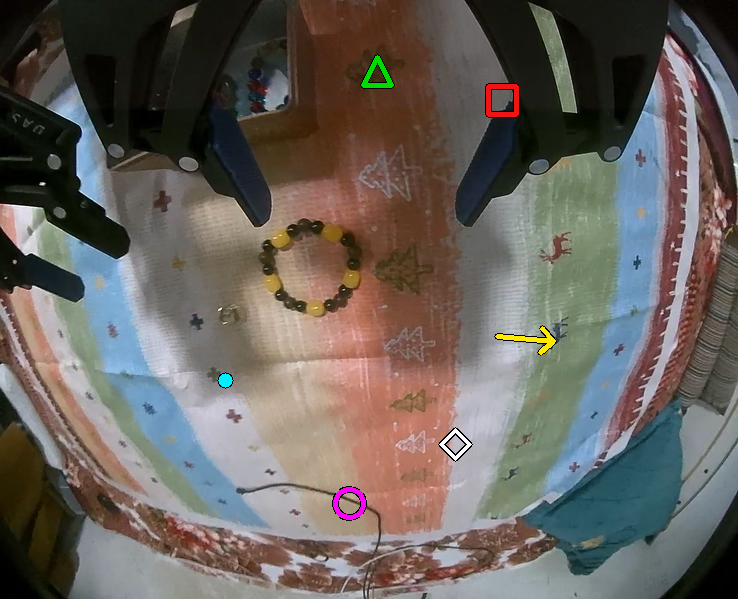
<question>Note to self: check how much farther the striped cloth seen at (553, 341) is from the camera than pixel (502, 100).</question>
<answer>73 millimetres, approximately.</answer>
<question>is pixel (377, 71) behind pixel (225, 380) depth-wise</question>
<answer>no</answer>
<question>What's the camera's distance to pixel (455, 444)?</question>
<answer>Approximately 279 millimetres.</answer>
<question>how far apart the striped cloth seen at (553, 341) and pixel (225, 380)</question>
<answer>Approximately 325 millimetres.</answer>
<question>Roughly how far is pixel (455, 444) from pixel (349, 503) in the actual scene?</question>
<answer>Around 188 millimetres.</answer>
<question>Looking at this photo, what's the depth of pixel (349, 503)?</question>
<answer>Close to 329 millimetres.</answer>
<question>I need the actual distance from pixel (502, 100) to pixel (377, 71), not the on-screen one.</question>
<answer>Approximately 93 millimetres.</answer>
